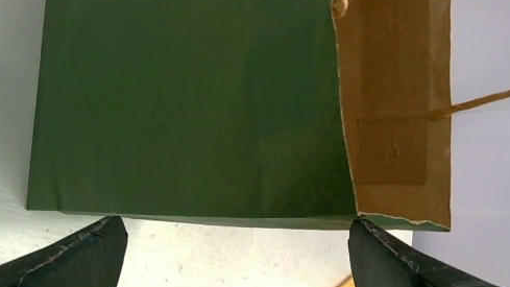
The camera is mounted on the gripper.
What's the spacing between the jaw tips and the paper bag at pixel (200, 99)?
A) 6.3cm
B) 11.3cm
A) 6.3cm
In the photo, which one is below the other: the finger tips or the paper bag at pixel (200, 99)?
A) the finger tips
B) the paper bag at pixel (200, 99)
A) the finger tips
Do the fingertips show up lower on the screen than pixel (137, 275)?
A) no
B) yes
A) no
